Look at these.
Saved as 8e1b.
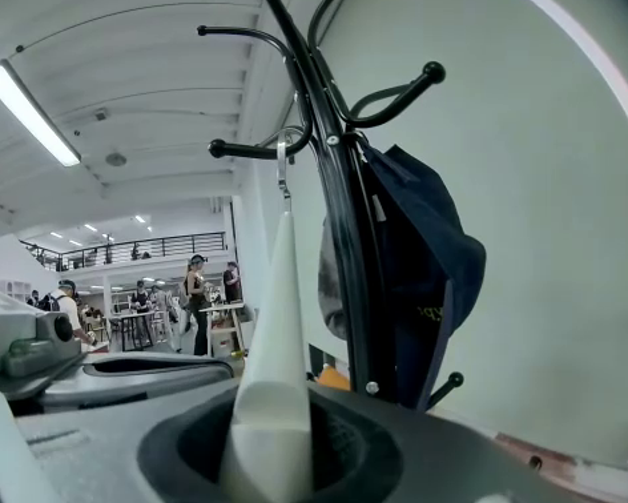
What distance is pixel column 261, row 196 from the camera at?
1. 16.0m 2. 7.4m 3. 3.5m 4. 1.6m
4. 1.6m
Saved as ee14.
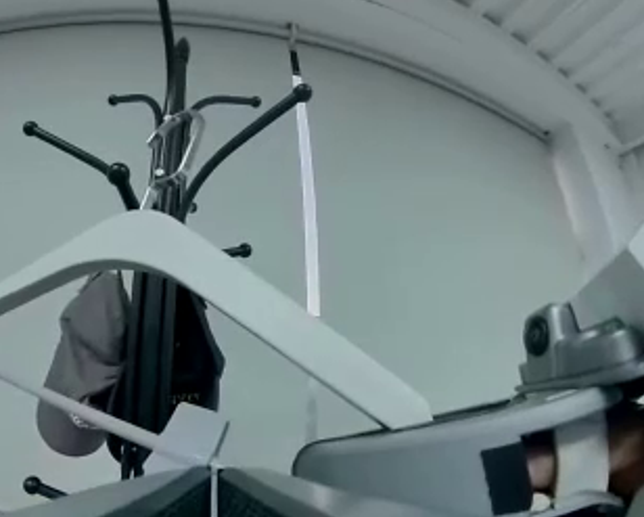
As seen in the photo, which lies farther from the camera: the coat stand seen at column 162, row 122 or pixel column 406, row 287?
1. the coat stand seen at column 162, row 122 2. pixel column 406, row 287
2. pixel column 406, row 287
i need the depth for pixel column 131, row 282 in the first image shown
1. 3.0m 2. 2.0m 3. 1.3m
1. 3.0m
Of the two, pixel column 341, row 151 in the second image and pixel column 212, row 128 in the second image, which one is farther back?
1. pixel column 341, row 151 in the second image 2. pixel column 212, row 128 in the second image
1. pixel column 341, row 151 in the second image
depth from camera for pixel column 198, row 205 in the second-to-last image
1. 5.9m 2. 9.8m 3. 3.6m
3. 3.6m
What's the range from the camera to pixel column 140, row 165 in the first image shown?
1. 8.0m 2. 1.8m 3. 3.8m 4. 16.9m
2. 1.8m
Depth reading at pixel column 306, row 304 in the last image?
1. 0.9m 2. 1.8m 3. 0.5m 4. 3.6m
1. 0.9m
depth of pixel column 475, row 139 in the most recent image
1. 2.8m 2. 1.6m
2. 1.6m
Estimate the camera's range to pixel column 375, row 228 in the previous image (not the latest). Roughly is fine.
0.2m.
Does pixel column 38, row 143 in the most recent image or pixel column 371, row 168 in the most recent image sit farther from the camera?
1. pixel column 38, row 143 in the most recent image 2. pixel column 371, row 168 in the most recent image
2. pixel column 371, row 168 in the most recent image
